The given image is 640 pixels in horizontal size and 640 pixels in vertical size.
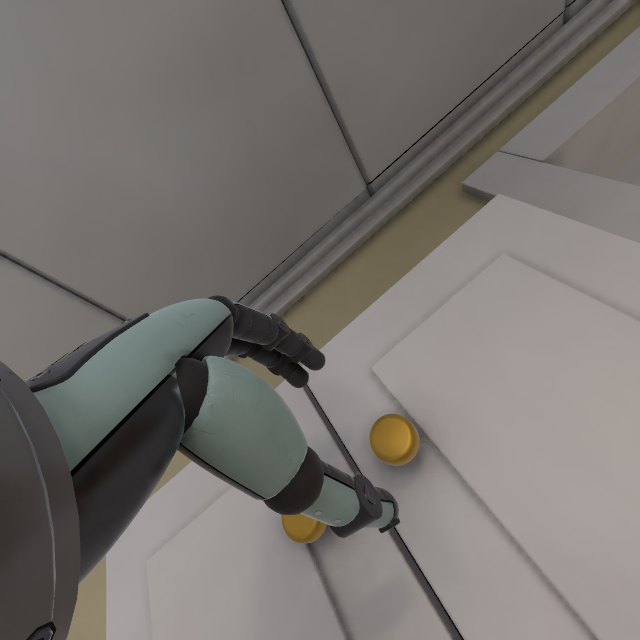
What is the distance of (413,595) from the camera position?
0.539ft

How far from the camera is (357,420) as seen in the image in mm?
226

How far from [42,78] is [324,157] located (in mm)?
309

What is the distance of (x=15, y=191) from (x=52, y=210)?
3.2 centimetres

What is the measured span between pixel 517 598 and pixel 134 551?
27.6cm

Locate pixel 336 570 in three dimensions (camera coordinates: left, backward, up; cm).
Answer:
(-1.0, -18.6, -14.7)

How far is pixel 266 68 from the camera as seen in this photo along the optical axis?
365mm

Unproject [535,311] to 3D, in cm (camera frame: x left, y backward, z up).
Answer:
(-13.6, -20.1, 0.5)

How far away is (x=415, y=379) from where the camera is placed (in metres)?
0.22

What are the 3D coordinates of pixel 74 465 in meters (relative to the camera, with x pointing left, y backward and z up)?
(0.037, -0.047, -0.022)

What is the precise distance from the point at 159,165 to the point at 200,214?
0.234 feet

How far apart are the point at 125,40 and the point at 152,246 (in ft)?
0.68

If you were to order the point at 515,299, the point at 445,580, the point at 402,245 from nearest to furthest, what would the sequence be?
the point at 445,580 < the point at 515,299 < the point at 402,245

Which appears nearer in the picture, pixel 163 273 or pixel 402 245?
pixel 163 273

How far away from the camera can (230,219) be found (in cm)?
44.5

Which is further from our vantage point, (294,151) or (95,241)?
(294,151)

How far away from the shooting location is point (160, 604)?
0.22 meters

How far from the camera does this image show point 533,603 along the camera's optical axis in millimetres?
143

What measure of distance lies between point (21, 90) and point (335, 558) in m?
0.46

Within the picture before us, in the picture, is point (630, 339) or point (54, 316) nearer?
point (630, 339)

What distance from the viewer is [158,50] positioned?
31.6cm

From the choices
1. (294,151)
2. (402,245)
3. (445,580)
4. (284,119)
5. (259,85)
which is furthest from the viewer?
(402,245)

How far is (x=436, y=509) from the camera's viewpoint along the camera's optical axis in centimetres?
17.8
